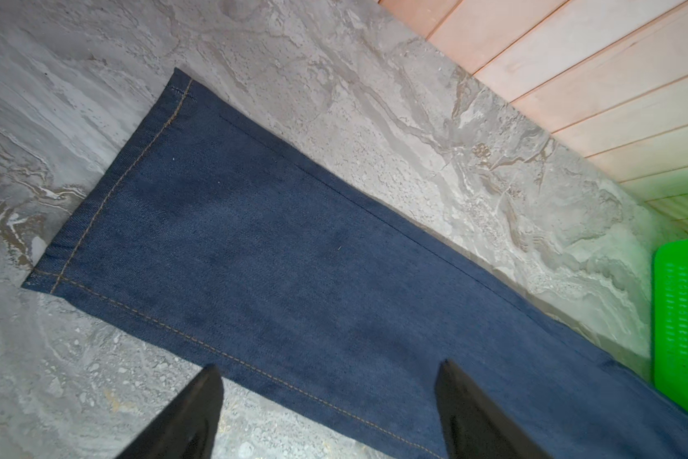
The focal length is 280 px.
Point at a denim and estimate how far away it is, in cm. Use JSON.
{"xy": [219, 248], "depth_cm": 20.6}
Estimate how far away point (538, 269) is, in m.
0.31
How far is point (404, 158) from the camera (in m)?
0.27
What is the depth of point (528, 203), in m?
0.31
